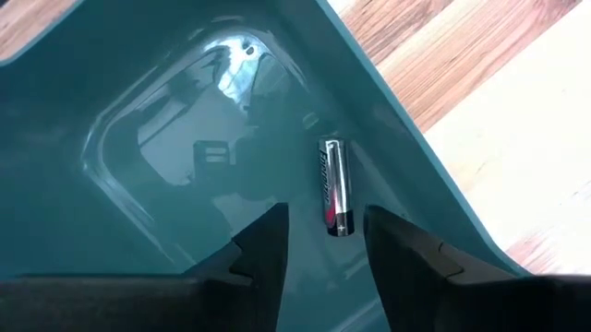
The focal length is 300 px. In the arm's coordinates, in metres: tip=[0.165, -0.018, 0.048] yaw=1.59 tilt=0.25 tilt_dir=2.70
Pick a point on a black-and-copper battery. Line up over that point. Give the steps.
Black-and-copper battery: pixel (337, 202)
Spot straight below the gripper: (307, 193)
Gap right in the image ≈ 0.011 m
Gap up in the image ≈ 0.000 m
Image right, in the arm's axes = (cos(yaw), sin(yaw)) = (cos(1.59), sin(1.59)) = (-0.019, 1.000)
Image up, in the arm's axes = (-sin(yaw), cos(yaw)) = (-1.000, -0.019)
Move = gap right × image right + gap up × image up = 0.011 × (-0.019, 1.000) + 0.000 × (-1.000, -0.019) = (0.000, 0.011) m
Goal = tip + move = (0.165, -0.018) + (0.000, 0.011) = (0.165, -0.007) m
Length of the move = √(0.000² + 0.011²) = 0.011 m
Lined up before the move (within 0.02 m)? 0.011 < 0.02, so yes
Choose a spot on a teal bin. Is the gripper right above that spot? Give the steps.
Teal bin: pixel (173, 98)
Spot straight below the gripper: (307, 193)
Gap right in the image ≈ -0.067 m
Gap up in the image ≈ 0.050 m
Image right, in the arm's axes = (cos(yaw), sin(yaw)) = (cos(1.59), sin(1.59)) = (-0.019, 1.000)
Image up, in the arm's axes = (-sin(yaw), cos(yaw)) = (-1.000, -0.019)
Move = gap right × image right + gap up × image up = -0.067 × (-0.019, 1.000) + 0.050 × (-1.000, -0.019) = (-0.049, -0.068) m
Goal = tip + move = (0.165, -0.018) + (-0.049, -0.068) = (0.116, -0.086) m
Length of the move = √((-0.049)² + (-0.068)²) = 0.084 m
Lined up (within 0.02 m)? 0.084 ≥ 0.02, so no
